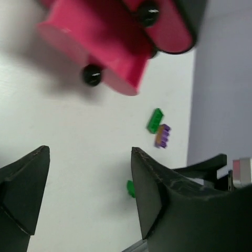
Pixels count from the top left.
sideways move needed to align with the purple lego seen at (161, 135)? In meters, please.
0.179 m to the right.
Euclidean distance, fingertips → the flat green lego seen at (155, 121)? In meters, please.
0.425 m.
